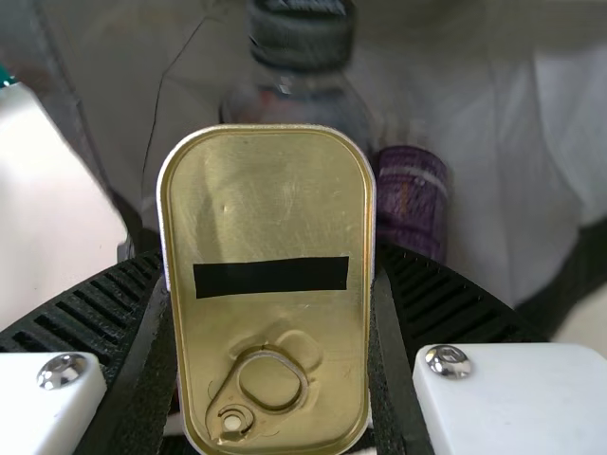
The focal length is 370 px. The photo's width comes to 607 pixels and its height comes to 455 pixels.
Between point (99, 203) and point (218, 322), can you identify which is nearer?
point (218, 322)

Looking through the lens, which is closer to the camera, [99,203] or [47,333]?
[47,333]

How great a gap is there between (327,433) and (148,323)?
61 millimetres

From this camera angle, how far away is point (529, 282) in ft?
0.782

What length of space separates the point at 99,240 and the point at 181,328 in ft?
0.757

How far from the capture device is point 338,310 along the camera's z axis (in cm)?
10.3

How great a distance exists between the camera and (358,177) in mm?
99

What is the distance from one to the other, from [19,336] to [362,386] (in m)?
0.084

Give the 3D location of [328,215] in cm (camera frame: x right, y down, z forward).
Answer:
(0.7, -0.3, 9.9)

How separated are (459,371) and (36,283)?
12.36 inches

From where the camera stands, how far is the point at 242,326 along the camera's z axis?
101mm

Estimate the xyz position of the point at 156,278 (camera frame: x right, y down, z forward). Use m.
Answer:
(-0.039, 0.014, 0.099)

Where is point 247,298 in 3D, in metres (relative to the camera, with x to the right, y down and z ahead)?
(-0.015, 0.019, 0.100)

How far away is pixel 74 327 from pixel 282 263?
1.94 inches

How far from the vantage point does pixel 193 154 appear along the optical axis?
0.094 m

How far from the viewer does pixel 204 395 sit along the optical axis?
10.2 cm

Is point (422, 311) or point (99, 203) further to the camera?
point (99, 203)

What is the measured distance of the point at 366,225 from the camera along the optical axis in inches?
3.96

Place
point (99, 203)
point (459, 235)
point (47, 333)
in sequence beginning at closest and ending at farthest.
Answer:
point (47, 333) < point (459, 235) < point (99, 203)

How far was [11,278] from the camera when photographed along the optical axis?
28.2 centimetres

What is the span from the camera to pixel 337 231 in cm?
10.0

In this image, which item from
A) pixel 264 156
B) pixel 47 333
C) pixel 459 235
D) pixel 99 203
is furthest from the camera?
pixel 99 203
